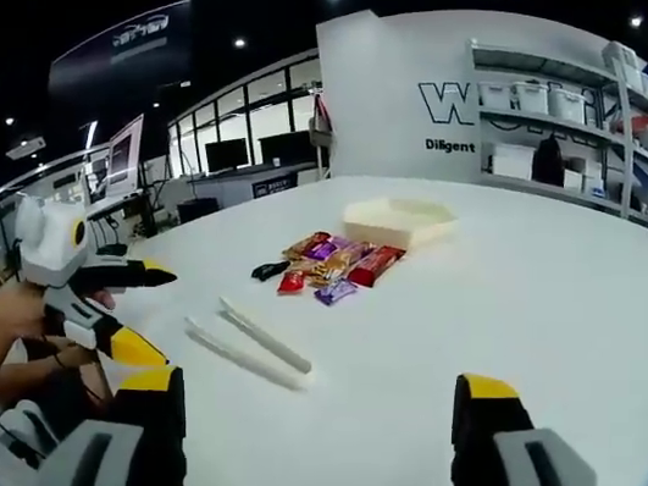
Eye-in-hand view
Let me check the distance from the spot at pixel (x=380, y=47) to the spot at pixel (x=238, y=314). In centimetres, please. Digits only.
298.0
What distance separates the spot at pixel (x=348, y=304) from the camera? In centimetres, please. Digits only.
25.4
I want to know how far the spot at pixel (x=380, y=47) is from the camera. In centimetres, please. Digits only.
213.0
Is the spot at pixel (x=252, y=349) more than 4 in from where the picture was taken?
Yes
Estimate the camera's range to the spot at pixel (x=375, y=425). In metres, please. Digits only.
0.126
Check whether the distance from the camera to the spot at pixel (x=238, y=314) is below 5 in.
No
